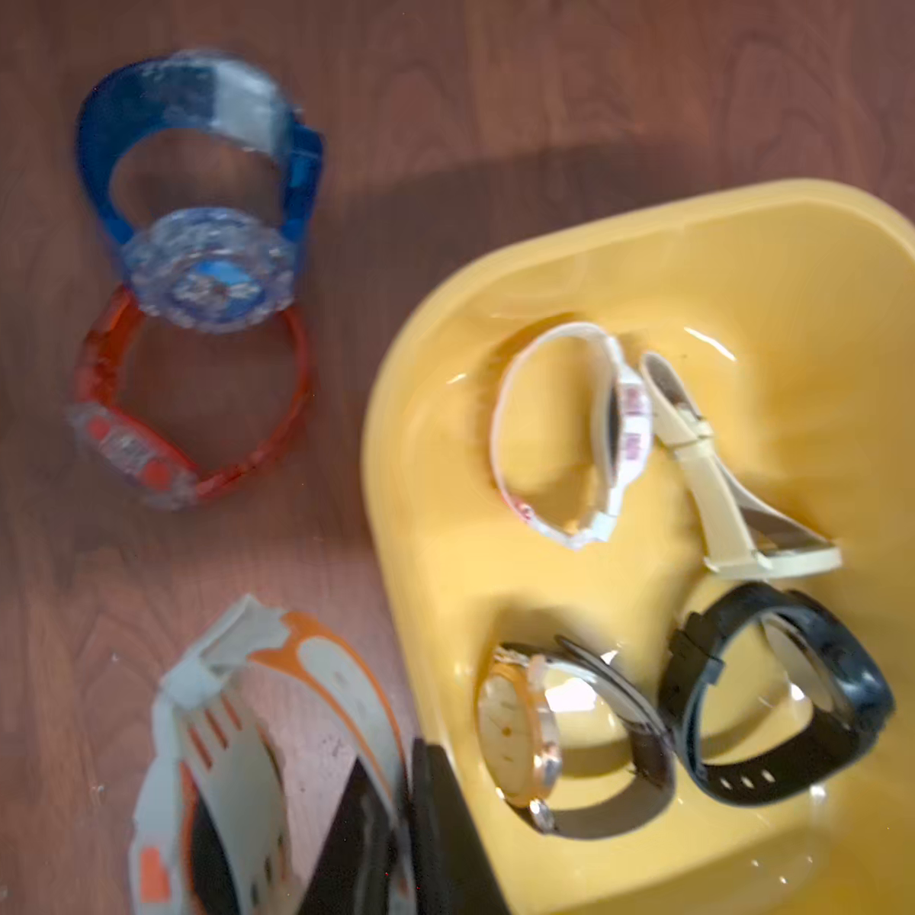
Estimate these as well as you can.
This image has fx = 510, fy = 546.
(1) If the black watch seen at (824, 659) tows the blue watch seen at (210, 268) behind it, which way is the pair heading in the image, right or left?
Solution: right
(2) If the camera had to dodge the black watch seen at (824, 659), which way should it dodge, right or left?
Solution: left
